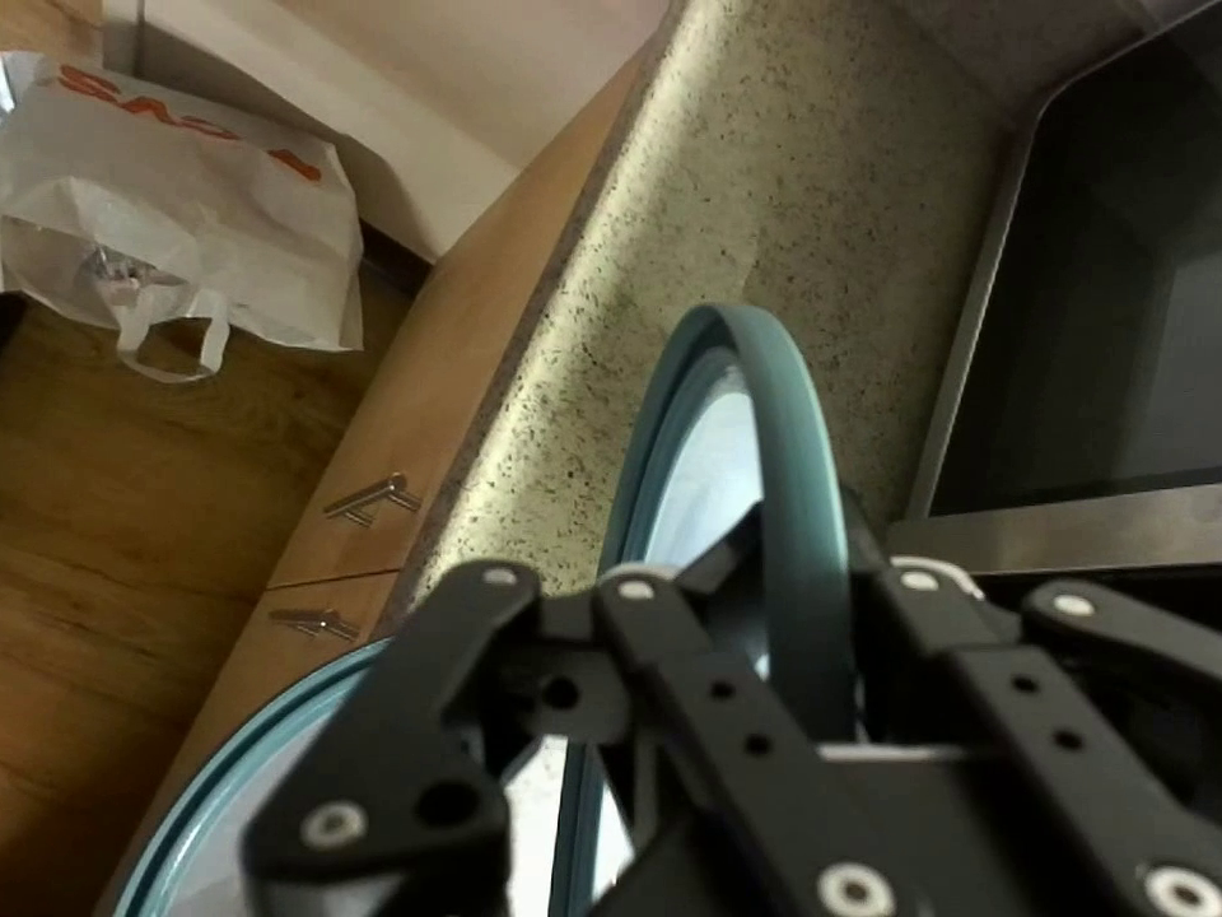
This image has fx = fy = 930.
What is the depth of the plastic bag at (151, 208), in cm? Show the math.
Real size ≈ 25.5 cm
Edges: (115, 327), (186, 96)
Apparent size = sqrt((186 - 115)^2 + (327 - 96)^2) = 242 px
Distance from the camera = focal length * real size / apparent size = 930 * 25.5 / 242 = 98.0 cm
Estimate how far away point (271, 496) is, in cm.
119.3
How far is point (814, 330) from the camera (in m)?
0.548
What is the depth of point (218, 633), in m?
1.135
